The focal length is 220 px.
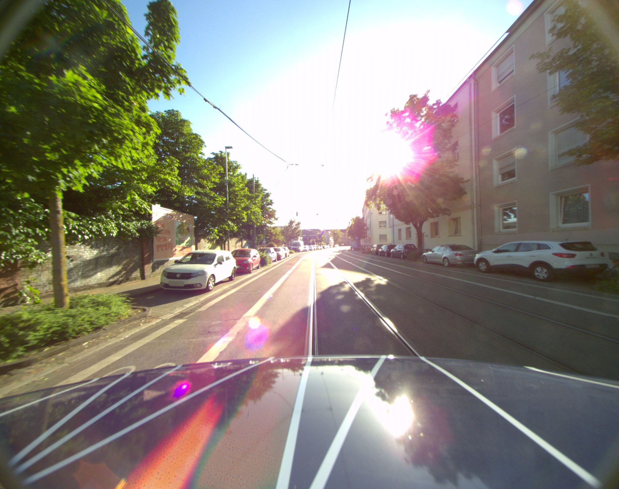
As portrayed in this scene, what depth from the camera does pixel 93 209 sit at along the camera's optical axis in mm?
8024

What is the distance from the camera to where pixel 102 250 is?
7938 millimetres

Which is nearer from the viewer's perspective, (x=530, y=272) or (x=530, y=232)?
(x=530, y=272)

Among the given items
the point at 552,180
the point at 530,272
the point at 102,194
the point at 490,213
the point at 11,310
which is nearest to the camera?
the point at 11,310

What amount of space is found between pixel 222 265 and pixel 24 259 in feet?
17.4

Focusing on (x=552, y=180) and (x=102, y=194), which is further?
(x=552, y=180)

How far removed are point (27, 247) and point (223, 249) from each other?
42.4ft

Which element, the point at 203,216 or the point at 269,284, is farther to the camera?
the point at 203,216

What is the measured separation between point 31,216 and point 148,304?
3.74 metres

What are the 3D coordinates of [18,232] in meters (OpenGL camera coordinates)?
(-7.39, 0.37, -5.51)

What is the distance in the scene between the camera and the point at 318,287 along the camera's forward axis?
8641mm

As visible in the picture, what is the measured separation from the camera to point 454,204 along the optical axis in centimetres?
1865

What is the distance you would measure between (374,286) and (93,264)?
401 inches

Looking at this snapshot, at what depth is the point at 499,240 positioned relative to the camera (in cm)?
1434

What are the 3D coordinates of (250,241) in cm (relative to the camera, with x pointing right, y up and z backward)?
(-725, 59, -2614)

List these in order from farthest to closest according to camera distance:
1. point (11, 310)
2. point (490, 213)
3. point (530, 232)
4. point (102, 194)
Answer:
point (490, 213) → point (530, 232) → point (102, 194) → point (11, 310)

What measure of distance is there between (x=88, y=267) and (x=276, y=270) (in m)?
9.76

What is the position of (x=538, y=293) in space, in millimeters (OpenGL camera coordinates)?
(7529, -1551, -7191)

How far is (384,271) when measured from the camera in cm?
1314

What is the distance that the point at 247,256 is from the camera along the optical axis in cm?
1389

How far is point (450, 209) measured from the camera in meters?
19.2

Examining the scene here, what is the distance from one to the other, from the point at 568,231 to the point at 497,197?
181 inches

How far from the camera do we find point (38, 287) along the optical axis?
239 inches
